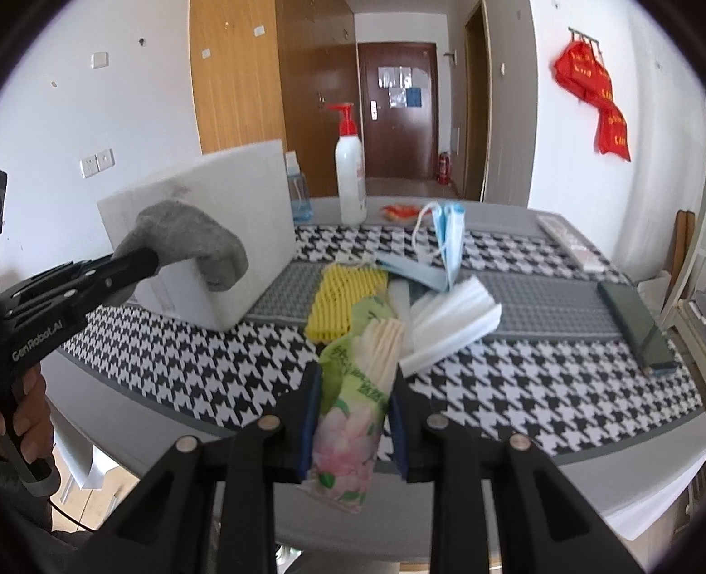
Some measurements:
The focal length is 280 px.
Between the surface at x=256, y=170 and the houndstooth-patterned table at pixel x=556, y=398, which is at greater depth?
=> Probably the surface at x=256, y=170.
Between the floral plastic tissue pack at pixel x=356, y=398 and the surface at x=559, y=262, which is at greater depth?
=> Probably the surface at x=559, y=262.
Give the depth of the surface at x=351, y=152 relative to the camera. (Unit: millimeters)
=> 383 millimeters.
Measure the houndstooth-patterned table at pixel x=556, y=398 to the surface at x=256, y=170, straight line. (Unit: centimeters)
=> They're about 35.1 centimeters apart.
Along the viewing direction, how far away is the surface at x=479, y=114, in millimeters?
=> Roughly 2082 millimeters from the viewpoint.
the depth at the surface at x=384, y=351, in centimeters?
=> Its depth is about 10.2 centimeters.
